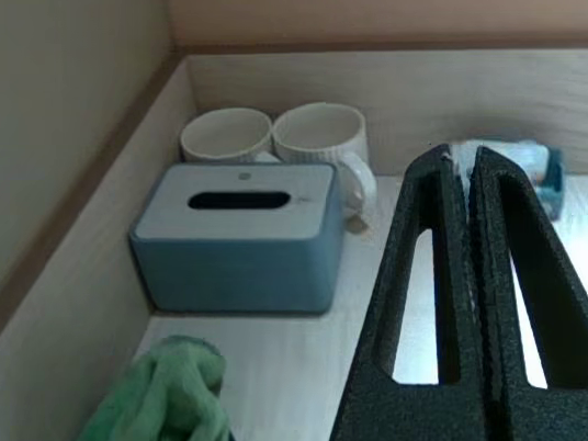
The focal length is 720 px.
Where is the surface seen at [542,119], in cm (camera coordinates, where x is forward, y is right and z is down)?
(69.5, 25.3, -10.4)

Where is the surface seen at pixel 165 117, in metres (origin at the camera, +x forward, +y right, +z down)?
(0.678, -0.116, -0.095)

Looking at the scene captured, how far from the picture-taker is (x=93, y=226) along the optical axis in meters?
0.56

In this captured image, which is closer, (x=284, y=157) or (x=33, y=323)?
(x=33, y=323)

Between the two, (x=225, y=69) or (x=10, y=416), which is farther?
(x=225, y=69)

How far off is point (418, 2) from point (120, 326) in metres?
0.39

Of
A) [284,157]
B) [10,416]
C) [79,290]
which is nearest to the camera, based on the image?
[10,416]

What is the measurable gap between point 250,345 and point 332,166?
6.79 inches

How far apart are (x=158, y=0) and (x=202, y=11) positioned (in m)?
0.04

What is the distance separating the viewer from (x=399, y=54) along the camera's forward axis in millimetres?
682

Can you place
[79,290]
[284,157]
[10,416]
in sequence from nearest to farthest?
[10,416] → [79,290] → [284,157]

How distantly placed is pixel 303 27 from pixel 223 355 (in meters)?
0.32

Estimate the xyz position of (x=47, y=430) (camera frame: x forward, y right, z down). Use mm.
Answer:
(504, -161, 139)

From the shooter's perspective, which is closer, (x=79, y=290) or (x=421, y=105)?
(x=79, y=290)

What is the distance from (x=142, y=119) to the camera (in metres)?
0.64

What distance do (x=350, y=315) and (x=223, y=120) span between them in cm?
24.2

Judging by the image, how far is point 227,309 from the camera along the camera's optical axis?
639mm

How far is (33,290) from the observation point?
483mm

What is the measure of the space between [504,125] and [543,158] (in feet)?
0.20

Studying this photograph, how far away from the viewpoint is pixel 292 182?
635 millimetres

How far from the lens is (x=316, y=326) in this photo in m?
0.62

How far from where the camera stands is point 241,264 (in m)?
0.60

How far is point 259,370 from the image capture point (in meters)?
0.59
